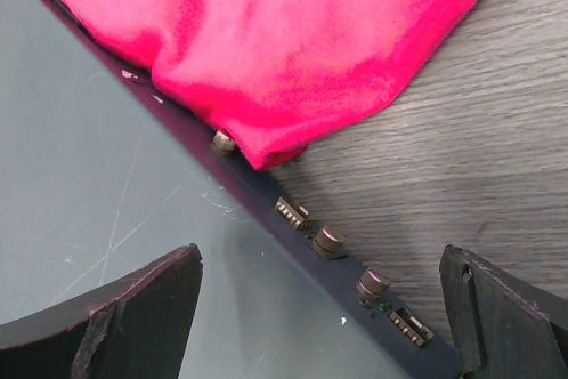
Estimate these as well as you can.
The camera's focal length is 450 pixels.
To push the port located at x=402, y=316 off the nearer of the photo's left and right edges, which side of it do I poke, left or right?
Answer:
left
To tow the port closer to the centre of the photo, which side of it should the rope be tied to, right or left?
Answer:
left
